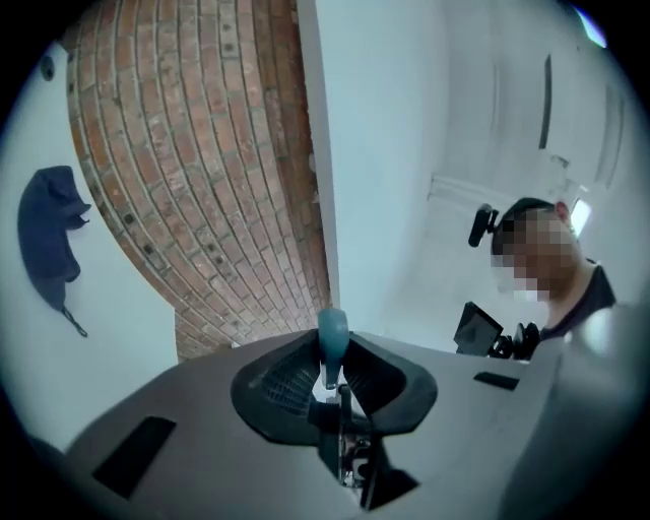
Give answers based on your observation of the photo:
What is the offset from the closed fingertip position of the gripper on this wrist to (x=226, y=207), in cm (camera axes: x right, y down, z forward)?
(-32.7, -21.1, 30.9)

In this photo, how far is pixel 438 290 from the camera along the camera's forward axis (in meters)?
2.085

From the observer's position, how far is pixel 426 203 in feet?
4.636

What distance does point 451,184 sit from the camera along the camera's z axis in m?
1.130

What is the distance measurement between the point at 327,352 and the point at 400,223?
1.212 metres

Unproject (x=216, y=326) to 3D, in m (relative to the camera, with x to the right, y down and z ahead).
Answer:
(-0.499, 0.309, 0.563)

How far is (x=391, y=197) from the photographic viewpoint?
2.738 feet

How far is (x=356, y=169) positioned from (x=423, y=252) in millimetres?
1970

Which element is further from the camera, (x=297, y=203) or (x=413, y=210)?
(x=413, y=210)

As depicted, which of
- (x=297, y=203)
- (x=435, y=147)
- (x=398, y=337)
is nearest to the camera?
(x=297, y=203)

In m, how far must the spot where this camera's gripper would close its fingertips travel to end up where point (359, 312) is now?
1.345

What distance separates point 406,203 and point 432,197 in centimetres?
62.1

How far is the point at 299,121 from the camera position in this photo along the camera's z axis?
0.426 m

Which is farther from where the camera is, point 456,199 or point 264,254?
point 456,199

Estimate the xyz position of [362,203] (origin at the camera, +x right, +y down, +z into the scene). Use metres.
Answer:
(0.153, -0.247, 0.670)

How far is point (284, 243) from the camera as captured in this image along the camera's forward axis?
2.110 ft

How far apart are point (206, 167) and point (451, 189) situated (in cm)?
176.6

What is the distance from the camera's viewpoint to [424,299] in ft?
7.269

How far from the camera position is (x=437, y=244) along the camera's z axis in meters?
1.803

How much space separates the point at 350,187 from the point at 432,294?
96.41 inches

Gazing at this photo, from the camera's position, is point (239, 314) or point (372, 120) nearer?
point (372, 120)

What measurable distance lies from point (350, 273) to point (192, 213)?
795mm

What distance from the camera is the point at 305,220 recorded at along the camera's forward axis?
663 millimetres

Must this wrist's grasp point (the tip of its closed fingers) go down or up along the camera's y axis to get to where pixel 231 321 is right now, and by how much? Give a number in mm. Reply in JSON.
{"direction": "down", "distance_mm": 243}

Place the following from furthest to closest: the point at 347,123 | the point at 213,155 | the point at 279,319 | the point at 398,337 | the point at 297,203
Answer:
the point at 398,337 → the point at 279,319 → the point at 297,203 → the point at 347,123 → the point at 213,155

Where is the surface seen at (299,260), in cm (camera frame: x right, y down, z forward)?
(-14.5, 1.4, 74.8)

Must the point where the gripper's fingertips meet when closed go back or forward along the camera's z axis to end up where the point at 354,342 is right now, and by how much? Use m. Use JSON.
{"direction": "back", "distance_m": 0.022}
